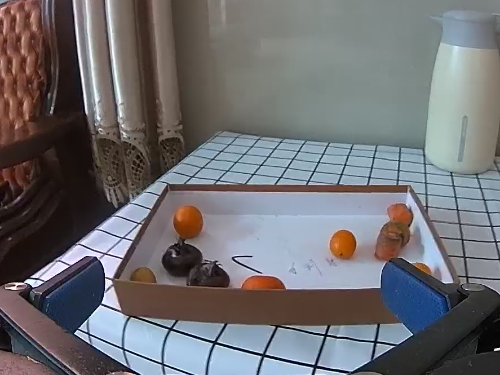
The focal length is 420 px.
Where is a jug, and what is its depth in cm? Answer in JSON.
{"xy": [465, 89], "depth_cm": 60.3}
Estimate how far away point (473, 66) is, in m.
0.588
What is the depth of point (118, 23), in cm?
76.7
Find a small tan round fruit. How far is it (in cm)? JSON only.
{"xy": [142, 275], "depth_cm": 41.2}
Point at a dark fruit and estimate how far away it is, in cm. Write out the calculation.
Position in the image: (180, 257)
Endpoints: (167, 271), (193, 245)
Apparent size = √((193 - 167)² + (271 - 245)²) = 37 px
Physical size ≈ 4.1 cm
Distance = focal length · physical size / apparent size = 420 · 4.1 / 37 = 46.5 cm
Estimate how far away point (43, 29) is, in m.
0.853
